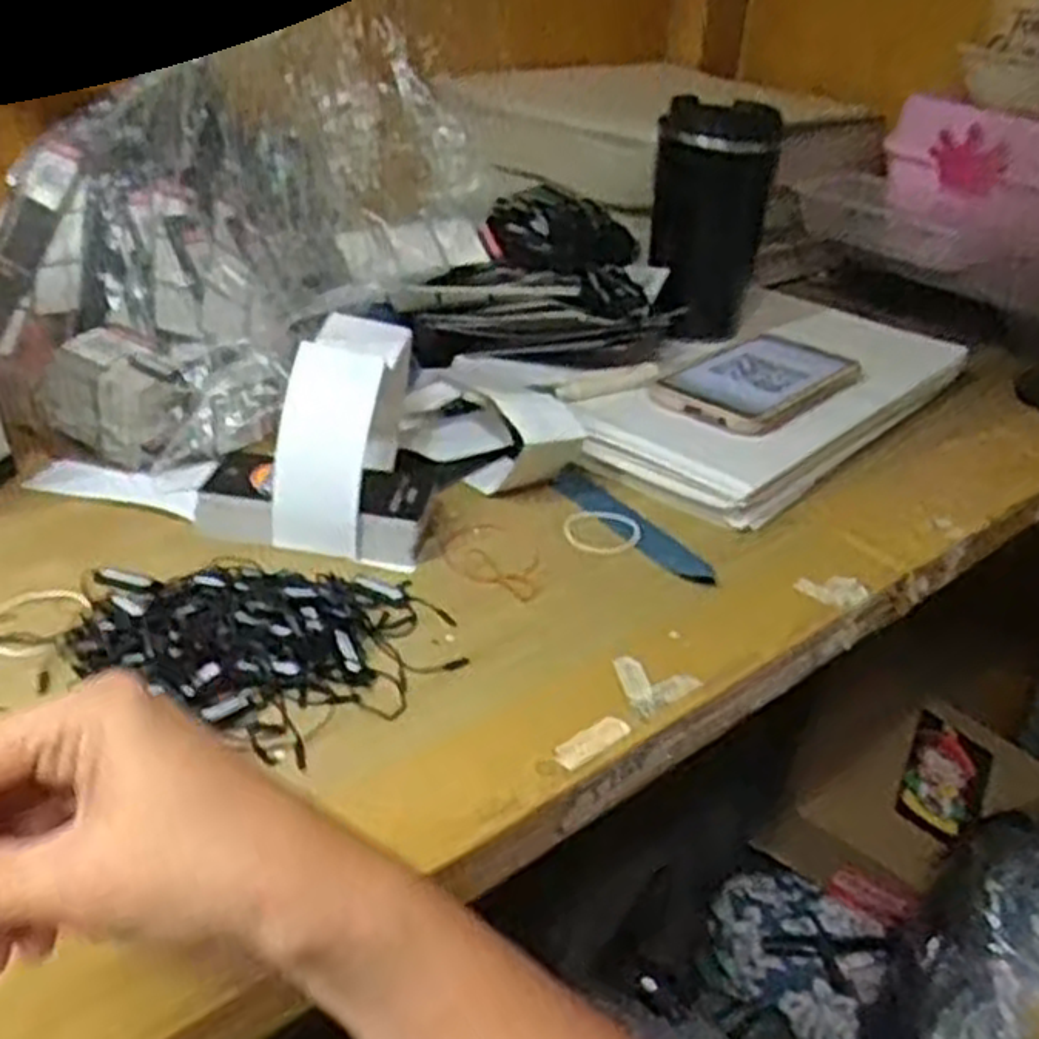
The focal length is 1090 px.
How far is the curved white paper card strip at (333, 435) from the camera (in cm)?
54.7
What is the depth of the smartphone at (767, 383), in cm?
70.0
